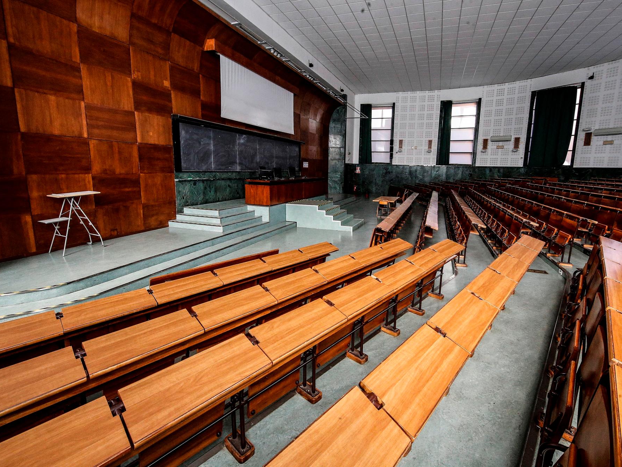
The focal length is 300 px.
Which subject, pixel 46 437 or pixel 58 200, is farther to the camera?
pixel 58 200

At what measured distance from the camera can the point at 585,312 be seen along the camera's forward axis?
1.85m

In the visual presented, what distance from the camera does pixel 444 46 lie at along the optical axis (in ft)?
27.5

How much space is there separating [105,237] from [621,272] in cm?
643

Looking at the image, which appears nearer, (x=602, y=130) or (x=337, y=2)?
(x=337, y=2)

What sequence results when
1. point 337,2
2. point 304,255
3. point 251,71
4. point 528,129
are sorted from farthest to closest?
point 528,129 → point 251,71 → point 337,2 → point 304,255

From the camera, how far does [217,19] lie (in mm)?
5965

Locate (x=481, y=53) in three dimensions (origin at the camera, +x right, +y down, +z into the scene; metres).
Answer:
(5.20, -5.47, 8.79)

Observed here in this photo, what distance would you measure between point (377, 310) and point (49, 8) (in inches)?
225

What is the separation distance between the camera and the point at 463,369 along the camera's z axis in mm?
2004

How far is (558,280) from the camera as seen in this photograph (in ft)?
11.2

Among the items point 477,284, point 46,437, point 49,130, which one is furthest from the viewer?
point 49,130

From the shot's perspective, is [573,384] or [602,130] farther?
[602,130]

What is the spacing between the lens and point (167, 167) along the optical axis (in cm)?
603

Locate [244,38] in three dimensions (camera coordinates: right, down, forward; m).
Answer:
(-1.48, -4.44, 6.82)

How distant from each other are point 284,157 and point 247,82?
256cm

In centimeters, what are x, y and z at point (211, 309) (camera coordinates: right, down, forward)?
(-61, 46, 186)

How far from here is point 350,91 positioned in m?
13.3

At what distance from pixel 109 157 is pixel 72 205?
106 centimetres

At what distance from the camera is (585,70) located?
975cm

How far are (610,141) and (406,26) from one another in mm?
7909

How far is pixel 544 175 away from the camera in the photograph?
1115 centimetres

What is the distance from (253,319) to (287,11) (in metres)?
7.54
